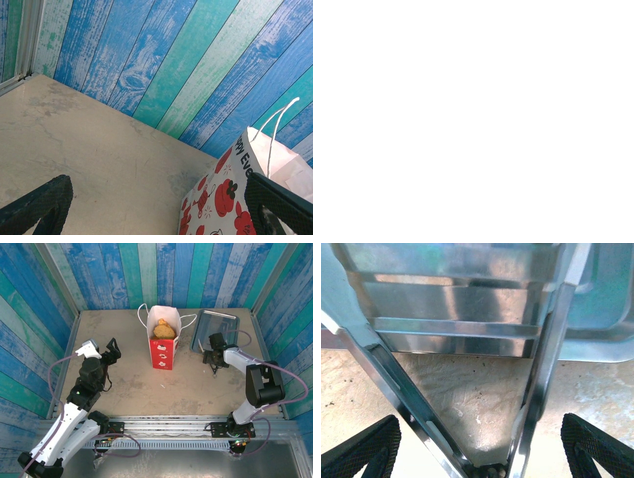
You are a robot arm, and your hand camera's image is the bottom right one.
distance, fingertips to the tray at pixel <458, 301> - 7 cm
